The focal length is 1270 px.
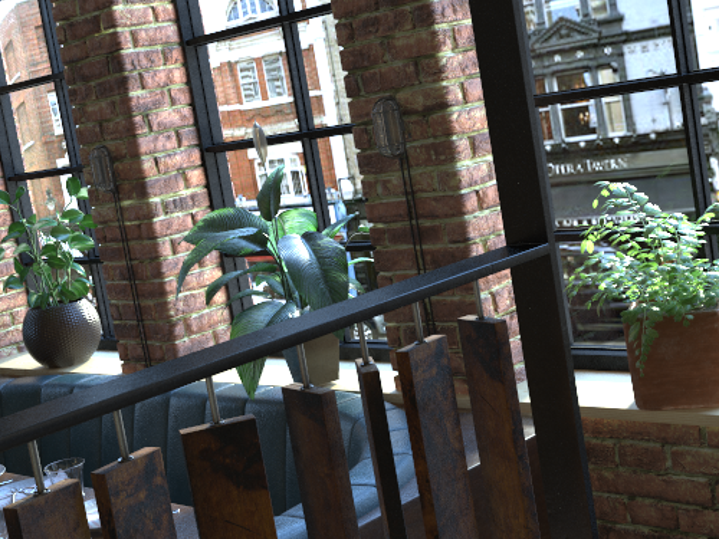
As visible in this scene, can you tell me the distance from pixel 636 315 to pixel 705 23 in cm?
67

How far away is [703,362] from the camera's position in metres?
2.71

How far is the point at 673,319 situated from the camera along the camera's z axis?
8.90 ft

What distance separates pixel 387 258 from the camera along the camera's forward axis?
127 inches

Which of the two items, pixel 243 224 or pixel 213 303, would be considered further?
pixel 213 303

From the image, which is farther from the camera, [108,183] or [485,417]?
[108,183]

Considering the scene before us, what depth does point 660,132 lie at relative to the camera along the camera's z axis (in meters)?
2.97

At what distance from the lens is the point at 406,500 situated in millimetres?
2533

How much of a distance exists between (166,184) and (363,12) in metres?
1.07

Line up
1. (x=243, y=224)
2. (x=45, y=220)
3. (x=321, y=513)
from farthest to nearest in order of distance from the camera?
(x=45, y=220) > (x=243, y=224) > (x=321, y=513)

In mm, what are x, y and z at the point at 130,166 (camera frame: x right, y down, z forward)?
(-711, -321, 3879)

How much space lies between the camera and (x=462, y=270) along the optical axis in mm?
1160

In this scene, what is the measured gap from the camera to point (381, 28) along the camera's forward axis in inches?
121

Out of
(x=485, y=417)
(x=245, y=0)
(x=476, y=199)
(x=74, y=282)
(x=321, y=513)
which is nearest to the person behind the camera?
(x=321, y=513)

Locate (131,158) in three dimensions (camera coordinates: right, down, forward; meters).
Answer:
(-0.71, -0.34, 3.89)

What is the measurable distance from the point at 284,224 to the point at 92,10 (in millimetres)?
905

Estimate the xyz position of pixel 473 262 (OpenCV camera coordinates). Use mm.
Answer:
(106, -7, 1200)

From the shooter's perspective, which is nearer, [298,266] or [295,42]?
[298,266]

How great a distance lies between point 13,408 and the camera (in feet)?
13.8

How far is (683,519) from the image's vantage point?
281 cm

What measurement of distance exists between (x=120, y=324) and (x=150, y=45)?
91cm

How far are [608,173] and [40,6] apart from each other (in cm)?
234

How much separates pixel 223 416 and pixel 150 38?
1.21 m
